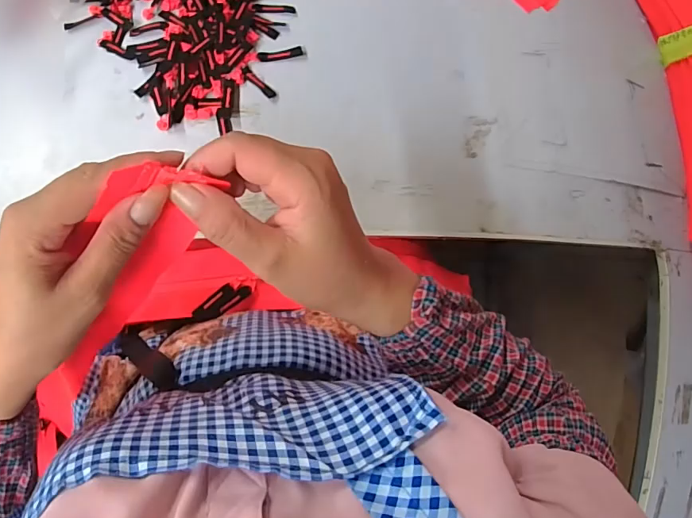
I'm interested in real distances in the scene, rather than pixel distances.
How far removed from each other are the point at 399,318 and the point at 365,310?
0.02m

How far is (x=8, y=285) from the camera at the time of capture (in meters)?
0.19

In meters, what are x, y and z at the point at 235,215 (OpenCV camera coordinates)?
(-0.050, -0.021, 0.222)

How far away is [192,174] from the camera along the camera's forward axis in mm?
217

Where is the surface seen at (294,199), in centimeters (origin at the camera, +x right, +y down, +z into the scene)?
(-2.3, -2.8, 22.6)

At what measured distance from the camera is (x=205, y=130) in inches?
18.48

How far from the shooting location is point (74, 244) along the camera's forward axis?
206 millimetres

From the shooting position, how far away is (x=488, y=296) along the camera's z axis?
1108 mm

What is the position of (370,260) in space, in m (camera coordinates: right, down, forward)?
(0.013, 0.001, 0.268)

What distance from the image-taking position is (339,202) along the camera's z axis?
0.24 m

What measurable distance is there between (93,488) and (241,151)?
16.6 centimetres

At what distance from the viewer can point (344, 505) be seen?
191mm

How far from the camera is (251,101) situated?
48.5 centimetres

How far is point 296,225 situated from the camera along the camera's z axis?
232 mm
